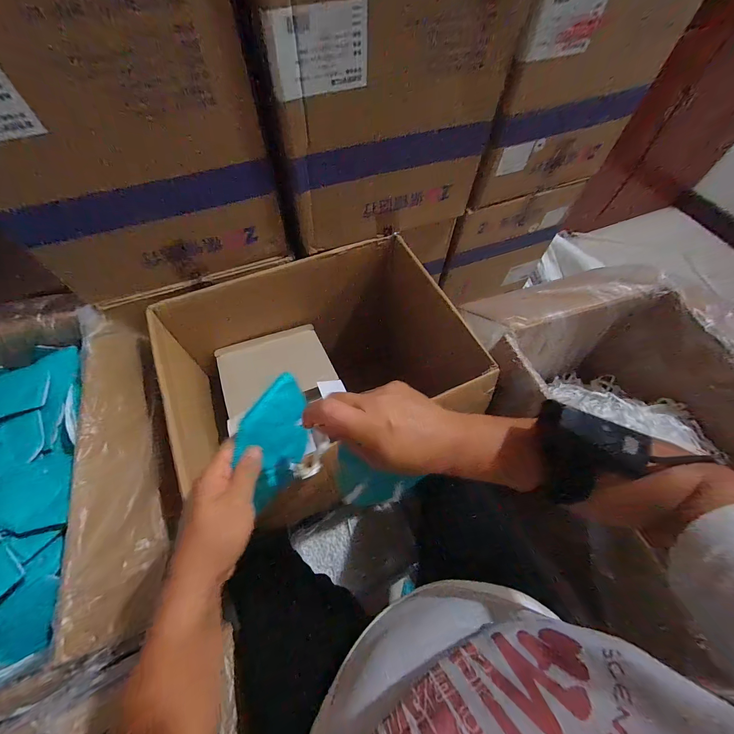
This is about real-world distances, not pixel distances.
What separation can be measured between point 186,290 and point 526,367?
0.693 m

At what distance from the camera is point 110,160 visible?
466 millimetres

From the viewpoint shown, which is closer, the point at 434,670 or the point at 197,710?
the point at 197,710

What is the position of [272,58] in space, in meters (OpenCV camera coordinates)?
(-0.127, -0.414, 0.429)

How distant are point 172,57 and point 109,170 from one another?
0.594 ft

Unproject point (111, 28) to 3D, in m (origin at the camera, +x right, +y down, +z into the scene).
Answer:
(-0.298, -0.395, 0.373)

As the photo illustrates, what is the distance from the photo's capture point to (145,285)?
0.622m

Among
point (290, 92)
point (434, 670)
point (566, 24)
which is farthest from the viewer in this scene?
point (566, 24)

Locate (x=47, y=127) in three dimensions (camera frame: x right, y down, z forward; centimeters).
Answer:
(-40.8, -30.5, 40.8)

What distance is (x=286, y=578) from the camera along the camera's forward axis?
552 millimetres

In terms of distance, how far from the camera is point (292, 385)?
333 mm

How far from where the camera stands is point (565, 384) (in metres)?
0.948

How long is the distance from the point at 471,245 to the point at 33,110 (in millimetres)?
970

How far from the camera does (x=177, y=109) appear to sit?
0.454 metres

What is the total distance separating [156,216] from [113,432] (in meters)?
0.374

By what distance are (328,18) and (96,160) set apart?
1.229ft

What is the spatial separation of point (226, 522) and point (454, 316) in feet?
1.822

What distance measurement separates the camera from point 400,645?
32.4 cm

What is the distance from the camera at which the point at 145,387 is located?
633 millimetres

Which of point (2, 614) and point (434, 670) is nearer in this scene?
point (434, 670)

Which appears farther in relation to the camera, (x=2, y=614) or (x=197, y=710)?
(x=2, y=614)

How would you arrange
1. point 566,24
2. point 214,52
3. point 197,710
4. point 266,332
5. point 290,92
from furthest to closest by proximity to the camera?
point 266,332, point 566,24, point 290,92, point 214,52, point 197,710

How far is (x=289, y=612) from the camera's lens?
0.526 m
